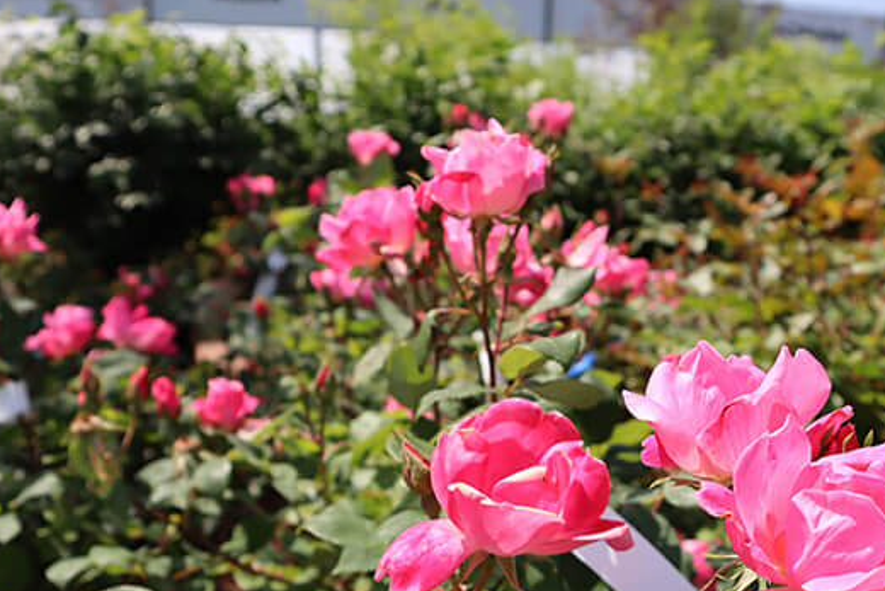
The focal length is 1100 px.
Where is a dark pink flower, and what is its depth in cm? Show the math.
Location: (504, 498)
Opposite edges: (375, 573), (589, 457)
Size in pixels = sqrt((589 - 375)^2 + (573 - 457)^2) = 243 px
Physical size: about 7.6 cm
Depth = focal length * physical size / size in pixels = 1100 * 7.6 / 243 = 34.4 cm
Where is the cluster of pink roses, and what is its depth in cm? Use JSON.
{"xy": [812, 510], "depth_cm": 29.3}
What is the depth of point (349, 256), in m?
0.558
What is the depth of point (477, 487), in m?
0.343
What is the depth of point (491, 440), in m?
0.349
